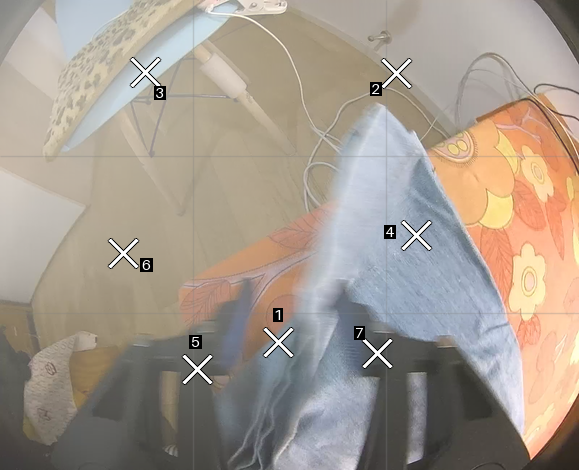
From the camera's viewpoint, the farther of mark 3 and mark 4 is mark 3.
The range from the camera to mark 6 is 0.620m.
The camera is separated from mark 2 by 0.550m.
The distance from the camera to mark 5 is 0.051m.
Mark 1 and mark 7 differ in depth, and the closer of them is mark 7.
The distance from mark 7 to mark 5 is 0.057m.
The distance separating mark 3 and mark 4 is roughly 0.317m.
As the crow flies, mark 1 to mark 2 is 0.805m.
